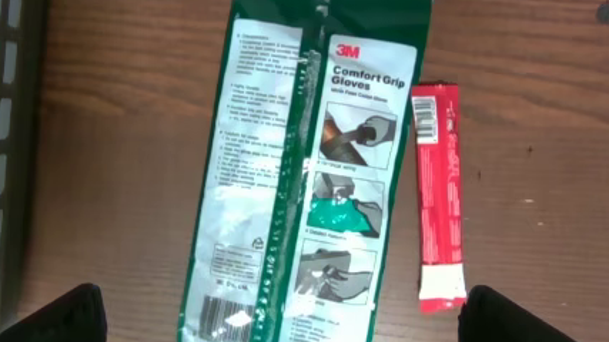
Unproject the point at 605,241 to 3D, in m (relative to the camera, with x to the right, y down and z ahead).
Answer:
(0.207, 0.048, 0.332)

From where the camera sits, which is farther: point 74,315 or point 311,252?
point 311,252

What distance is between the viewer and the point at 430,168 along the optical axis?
32.2 cm

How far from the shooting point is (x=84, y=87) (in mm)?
332

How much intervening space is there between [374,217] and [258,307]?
0.102 m

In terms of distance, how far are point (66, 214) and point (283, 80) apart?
0.628 feet

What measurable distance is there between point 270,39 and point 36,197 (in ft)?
0.695

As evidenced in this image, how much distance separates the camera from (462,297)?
0.330 m

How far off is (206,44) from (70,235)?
0.176 m

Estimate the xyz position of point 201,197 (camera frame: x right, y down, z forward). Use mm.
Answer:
(-73, 19, 328)

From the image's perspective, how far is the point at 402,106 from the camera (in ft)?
1.066

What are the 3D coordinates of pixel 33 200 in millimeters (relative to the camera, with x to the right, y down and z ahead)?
(-205, 22, 339)

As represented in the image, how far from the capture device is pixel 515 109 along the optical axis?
1.073 feet

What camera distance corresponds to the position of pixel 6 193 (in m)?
0.297

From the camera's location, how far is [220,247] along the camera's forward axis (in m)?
0.327

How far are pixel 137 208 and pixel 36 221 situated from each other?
0.080m

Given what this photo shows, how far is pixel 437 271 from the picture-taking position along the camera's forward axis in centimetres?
32.6

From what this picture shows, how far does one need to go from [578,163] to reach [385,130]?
0.135 meters

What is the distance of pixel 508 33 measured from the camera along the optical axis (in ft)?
1.061

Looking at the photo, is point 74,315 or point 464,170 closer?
point 74,315
